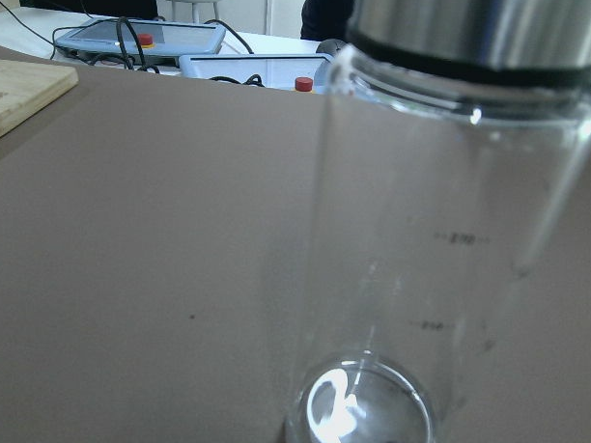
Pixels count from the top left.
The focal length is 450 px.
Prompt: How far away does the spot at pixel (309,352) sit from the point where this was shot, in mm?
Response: 209 mm from the camera.

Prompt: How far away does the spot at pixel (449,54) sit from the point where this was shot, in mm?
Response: 124 mm from the camera.

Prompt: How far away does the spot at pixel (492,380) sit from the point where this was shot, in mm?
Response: 205 mm from the camera.

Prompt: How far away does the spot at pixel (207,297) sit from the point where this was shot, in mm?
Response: 231 mm from the camera.

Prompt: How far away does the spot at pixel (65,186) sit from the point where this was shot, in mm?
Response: 302 mm from the camera.

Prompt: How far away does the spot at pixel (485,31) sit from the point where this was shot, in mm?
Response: 114 mm from the camera.

